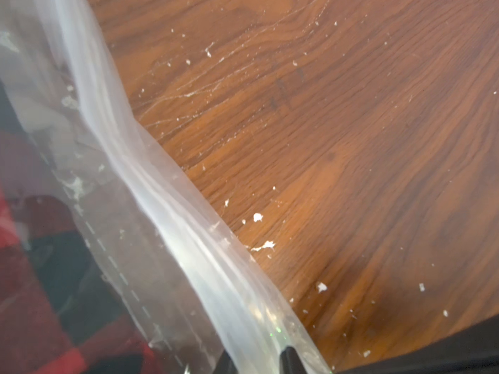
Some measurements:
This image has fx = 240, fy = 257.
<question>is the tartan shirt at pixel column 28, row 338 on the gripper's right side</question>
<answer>nope</answer>
